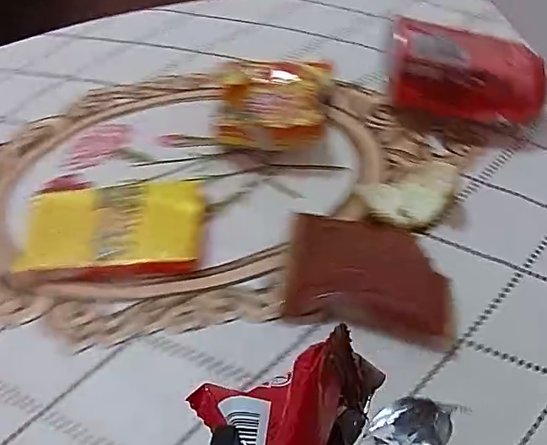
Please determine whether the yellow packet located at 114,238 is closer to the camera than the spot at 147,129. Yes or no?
yes
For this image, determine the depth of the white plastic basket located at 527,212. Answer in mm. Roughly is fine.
no white plastic basket in this image
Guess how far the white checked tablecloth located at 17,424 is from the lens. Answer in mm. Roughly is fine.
218mm
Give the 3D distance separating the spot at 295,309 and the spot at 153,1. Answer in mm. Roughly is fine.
1306mm
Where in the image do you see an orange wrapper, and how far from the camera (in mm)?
274,116, 309mm
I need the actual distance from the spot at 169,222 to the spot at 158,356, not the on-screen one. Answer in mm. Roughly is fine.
75mm
